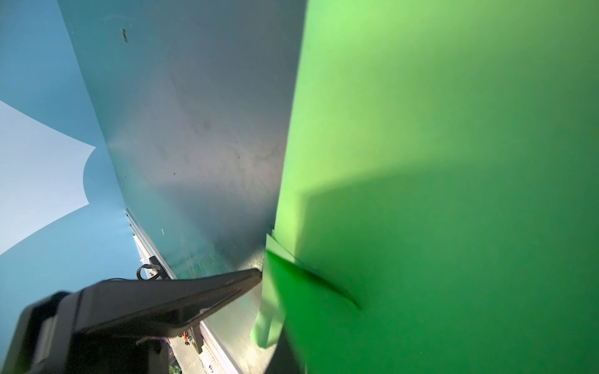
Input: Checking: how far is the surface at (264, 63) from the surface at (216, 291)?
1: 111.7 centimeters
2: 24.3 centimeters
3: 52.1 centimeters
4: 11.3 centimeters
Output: 4
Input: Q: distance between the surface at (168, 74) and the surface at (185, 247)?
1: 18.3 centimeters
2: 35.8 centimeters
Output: 1
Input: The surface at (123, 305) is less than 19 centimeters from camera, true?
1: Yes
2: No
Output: 1
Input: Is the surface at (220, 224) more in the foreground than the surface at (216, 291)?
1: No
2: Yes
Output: 1
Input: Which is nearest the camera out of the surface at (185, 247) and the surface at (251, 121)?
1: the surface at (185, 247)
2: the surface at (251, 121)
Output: 2
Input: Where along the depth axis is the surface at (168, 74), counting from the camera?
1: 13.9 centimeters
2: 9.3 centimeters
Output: 1
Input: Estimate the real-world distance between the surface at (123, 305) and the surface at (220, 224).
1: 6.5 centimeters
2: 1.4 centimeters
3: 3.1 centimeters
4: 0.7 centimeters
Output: 1
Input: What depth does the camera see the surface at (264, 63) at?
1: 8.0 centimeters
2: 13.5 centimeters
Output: 1
